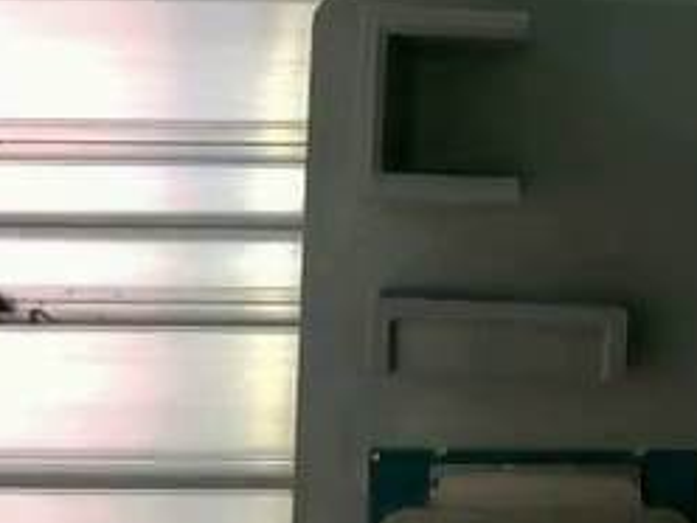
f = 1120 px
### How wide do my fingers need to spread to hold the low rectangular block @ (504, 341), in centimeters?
About 1.7 cm

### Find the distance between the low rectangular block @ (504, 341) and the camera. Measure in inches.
About 9.9 in

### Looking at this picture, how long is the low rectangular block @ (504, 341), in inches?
About 2.2 in

